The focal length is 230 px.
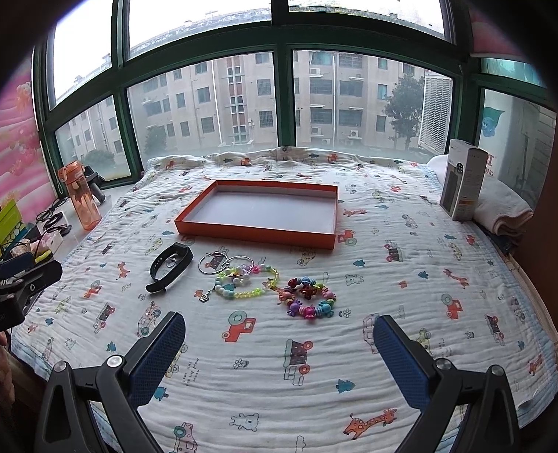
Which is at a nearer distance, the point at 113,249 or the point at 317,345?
the point at 317,345

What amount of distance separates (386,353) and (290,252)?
10.90 inches

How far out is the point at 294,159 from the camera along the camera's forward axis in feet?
2.216

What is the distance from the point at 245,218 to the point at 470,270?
0.440 metres

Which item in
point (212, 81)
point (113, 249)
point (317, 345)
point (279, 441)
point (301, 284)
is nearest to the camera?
point (279, 441)

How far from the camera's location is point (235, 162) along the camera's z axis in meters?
0.706

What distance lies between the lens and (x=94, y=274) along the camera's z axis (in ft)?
1.071

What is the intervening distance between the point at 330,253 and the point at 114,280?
1.243ft

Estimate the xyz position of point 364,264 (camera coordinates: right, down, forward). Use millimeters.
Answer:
(130, 56, 320)

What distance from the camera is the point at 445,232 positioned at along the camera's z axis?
37.6cm

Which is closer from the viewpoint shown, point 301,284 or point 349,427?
point 349,427

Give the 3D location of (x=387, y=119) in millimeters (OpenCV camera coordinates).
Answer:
(355, -362, 630)

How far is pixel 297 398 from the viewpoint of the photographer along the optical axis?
6.62 inches

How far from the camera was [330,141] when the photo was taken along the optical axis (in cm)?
69.9

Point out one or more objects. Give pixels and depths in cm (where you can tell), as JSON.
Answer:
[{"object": "orange water bottle", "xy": [80, 197]}, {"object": "pastel bead bracelet", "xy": [245, 283]}, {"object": "black wristband", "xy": [170, 266]}, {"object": "grey carton", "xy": [464, 184], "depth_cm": 36.2}, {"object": "thin gold chain", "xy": [149, 316]}, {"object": "empty orange tray", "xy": [254, 230], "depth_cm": 36.9}]

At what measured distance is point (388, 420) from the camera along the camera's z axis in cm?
13.3

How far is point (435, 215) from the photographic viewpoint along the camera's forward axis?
0.430 m

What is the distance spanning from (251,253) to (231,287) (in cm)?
7.6
